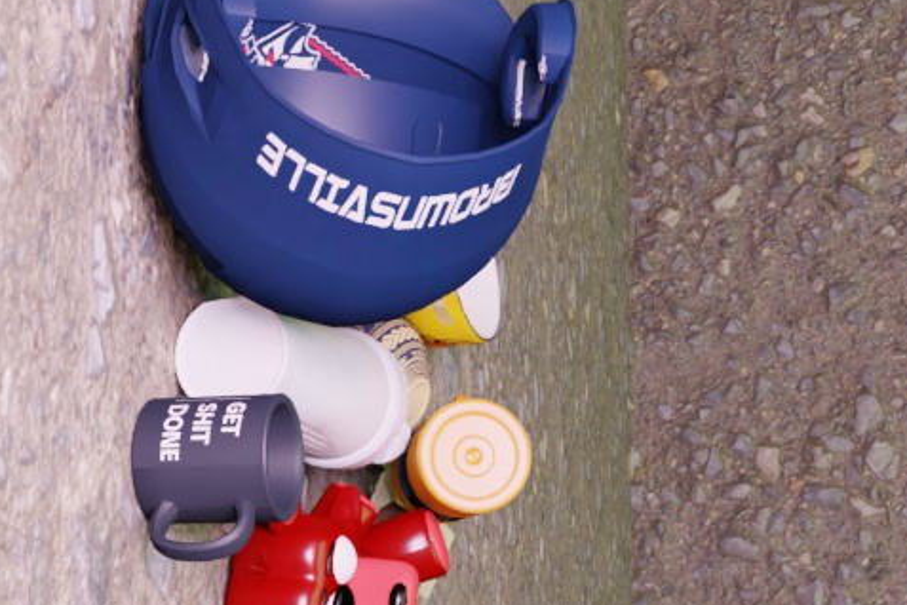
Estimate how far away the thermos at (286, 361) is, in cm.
110.6
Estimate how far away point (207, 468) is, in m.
0.923
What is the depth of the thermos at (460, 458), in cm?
125.0
